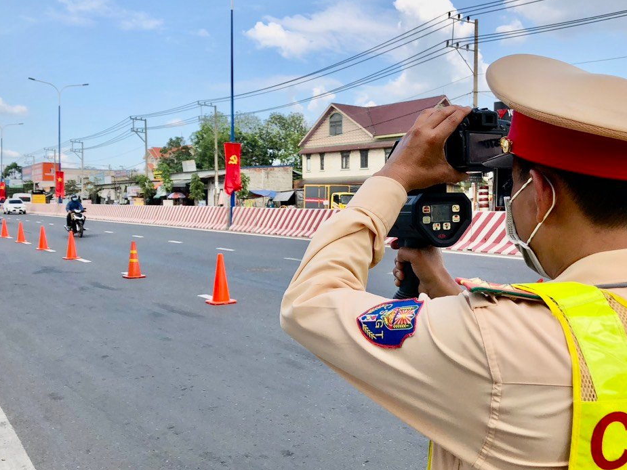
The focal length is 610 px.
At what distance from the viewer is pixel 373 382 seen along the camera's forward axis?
104 centimetres

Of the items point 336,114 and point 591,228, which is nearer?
point 591,228

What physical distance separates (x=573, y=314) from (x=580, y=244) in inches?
8.4

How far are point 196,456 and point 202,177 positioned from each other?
51272 mm

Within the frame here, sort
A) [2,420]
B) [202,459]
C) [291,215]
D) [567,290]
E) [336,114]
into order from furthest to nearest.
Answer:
1. [336,114]
2. [291,215]
3. [2,420]
4. [202,459]
5. [567,290]

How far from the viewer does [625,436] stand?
906 millimetres

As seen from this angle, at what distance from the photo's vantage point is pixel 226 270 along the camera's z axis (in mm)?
11505

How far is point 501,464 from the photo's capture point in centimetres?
96

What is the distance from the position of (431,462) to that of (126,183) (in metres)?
81.9

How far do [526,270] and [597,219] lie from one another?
412 inches

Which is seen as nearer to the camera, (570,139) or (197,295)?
(570,139)

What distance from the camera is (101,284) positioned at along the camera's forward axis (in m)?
10.1

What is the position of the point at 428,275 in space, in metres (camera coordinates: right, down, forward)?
(0.28, 0.10, 1.48)

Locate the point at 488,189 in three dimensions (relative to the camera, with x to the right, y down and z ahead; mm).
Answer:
(5989, -1569, 20846)

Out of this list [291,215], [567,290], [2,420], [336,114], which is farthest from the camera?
[336,114]

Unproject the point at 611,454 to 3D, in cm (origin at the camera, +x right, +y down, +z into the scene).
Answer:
(44, 33, 91)

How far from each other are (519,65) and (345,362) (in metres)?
0.59

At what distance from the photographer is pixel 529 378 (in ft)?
2.93

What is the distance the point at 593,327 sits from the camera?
893 millimetres

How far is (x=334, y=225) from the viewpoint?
1.18m

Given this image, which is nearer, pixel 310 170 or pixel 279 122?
pixel 310 170

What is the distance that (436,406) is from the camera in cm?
97

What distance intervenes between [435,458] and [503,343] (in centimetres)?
35
